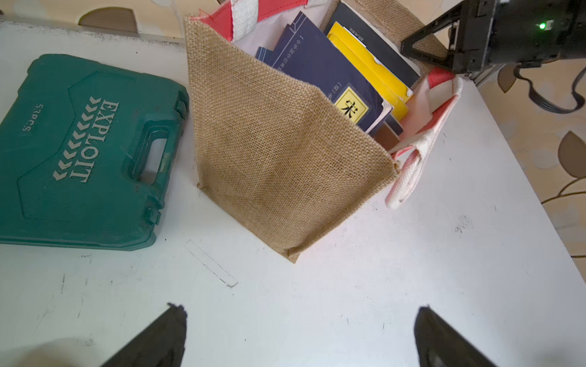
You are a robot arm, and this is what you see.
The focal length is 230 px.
<question>Which of these two is further from the camera: the spot at [490, 29], the spot at [66, 27]?</question>
<answer>spot at [66, 27]</answer>
<question>If I'm looking through this camera, how far away is the spot at [408, 267] (centimetres)? Round it. Number only.</question>
<answer>40</answer>
<question>From where the camera is, is the spot at [248, 135] the more distant one compared to the spot at [465, 253]?</question>
<answer>No.</answer>
<question>Calculate the distance from the spot at [408, 267] to the spot at [66, 27]. I need it in centimetres. Round it. Number only.</question>
<answer>74</answer>
<question>What's the distance to the spot at [143, 177] from the camera position (centimetres)? Round it. Number only.</question>
<answer>35</answer>
<question>camera to the spot at [284, 153] distance pls
I need it in centimetres. Round it. Number only.</question>
<answer>19</answer>
<question>What is the true 3D distance from the spot at [465, 253] to the spot at [284, 153] (centimetres)? Round it. Number only.</question>
<answer>45</answer>
